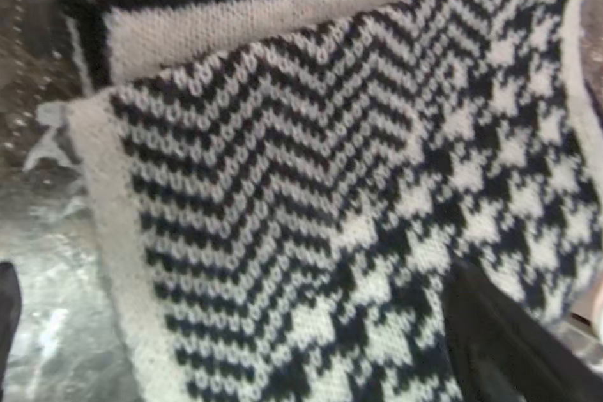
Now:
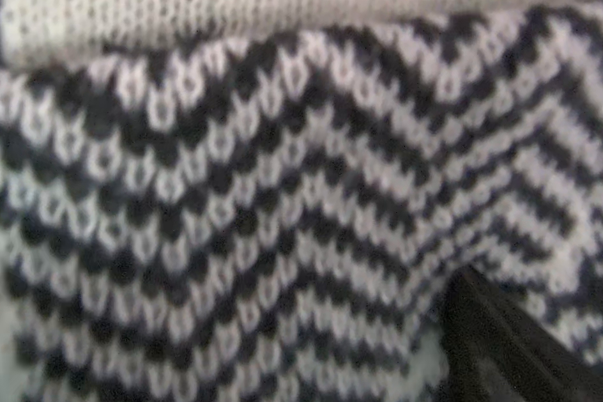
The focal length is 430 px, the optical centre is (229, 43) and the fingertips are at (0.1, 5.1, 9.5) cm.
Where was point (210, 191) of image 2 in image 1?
[221, 122]
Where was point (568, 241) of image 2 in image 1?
[412, 133]
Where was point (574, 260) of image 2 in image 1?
[418, 143]
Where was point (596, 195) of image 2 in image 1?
[417, 104]
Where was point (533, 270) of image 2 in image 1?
[401, 154]
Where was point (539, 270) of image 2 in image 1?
[404, 154]
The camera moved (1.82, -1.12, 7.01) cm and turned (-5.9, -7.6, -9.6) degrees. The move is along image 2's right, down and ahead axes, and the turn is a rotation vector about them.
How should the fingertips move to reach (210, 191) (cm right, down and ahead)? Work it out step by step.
In image 1: (221, 122)
Lens distortion: small
Corrected for the turn = (221, 122) rotated by (5.9, 7.6, 9.6) degrees = (268, 80)
Disparity in y = 80 - 191 = -111 px
Pixels from centre = 80 - 43 = 37 px
Depth = (focal length × move down - pixels from centre × move ahead) / disparity = (430 × (-1.12) - 37 × 7.01) / (-111) = (-481.6 - 259.37) / (-111) = -740.97 / (-111) = 6.7 cm
Right of the camera ≈ -0.3 cm
Down from the camera ≈ 2.1 cm
From the fingertips = (right, down, depth) - fingertips = (-0.3, 2.1, 6.7) - (0.1, 5.1, 9.5) = (-0.4, -3.0, -2.8) cm
Between the fingers? no
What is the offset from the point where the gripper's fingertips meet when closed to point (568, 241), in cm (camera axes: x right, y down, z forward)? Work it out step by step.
In image 1: (412, 133)
Lens distortion: small
Corrected for the turn = (412, 133) rotated by (5.9, 7.6, 9.6) degrees = (464, 127)
Disparity in y = 127 - 241 = -114 px
Pixels from centre = 127 - 43 = 84 px
Depth = (focal length × move down - pixels from centre × move ahead) / disparity = (430 × (-1.12) - 84 × 7.01) / (-114) = (-481.6 - 588.84) / (-114) = -1070.44 / (-114) = 9.4 cm
Right of the camera ≈ 7.4 cm
Down from the camera ≈ 4.0 cm
From the fingertips = (right, down, depth) - fingertips = (7.4, 4.0, 9.4) - (0.1, 5.1, 9.5) = (7.3, -1.1, -0.1) cm
Between the fingers? no
